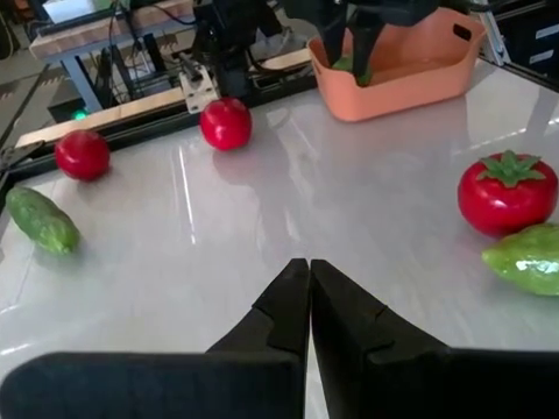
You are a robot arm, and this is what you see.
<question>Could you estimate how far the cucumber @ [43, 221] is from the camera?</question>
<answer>397 mm</answer>
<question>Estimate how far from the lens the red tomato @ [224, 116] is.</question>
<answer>471 mm</answer>
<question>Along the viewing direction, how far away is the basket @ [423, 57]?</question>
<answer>538 mm</answer>
